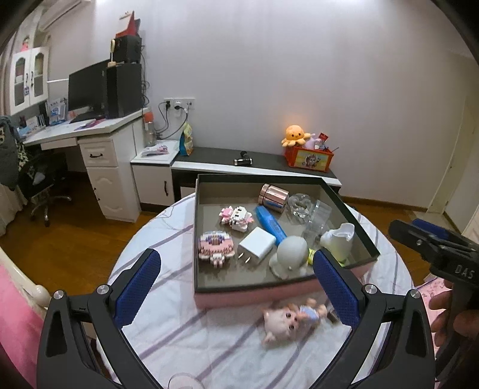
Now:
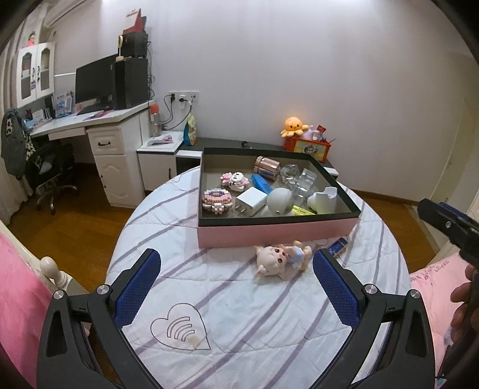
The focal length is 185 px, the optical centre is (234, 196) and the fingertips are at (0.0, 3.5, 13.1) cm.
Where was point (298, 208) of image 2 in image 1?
[311, 250]
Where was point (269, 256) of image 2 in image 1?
[280, 325]
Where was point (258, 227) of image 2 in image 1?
[266, 289]
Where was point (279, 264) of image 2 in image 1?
[290, 331]
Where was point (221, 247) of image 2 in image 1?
[223, 307]
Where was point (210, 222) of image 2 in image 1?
[210, 289]
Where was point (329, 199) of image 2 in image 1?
[347, 241]
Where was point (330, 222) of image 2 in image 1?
[347, 271]
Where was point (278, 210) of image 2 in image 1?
[291, 266]
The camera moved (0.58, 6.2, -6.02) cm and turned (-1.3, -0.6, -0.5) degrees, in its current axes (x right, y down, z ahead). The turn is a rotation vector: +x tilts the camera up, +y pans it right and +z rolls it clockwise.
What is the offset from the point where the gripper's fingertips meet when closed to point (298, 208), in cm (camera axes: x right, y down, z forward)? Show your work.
Match in image 1: (311, 250)
Lens distortion: too large to triangulate
Depth by eye ≈ 33.6 cm
Right of the camera ≈ 12.2 cm
Down from the camera ≈ 2.1 cm
From the fingertips = (right, down, depth) - fingertips = (12.2, 2.1, 33.6) - (0.0, 3.5, 13.1) = (12.2, -1.4, 20.5) cm
Is that point where the fingertips would close? no
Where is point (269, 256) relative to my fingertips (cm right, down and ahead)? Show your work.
Match in image 1: (280, 325)
Lens distortion: too large to triangulate
Depth by eye ≈ 22.8 cm
Right of the camera ≈ 4.5 cm
Down from the camera ≈ 7.8 cm
From the fingertips = (right, down, depth) - fingertips = (4.5, 7.8, 22.8) - (0.0, 3.5, 13.1) = (4.5, 4.3, 9.7) cm
Is that point where the fingertips would close? no
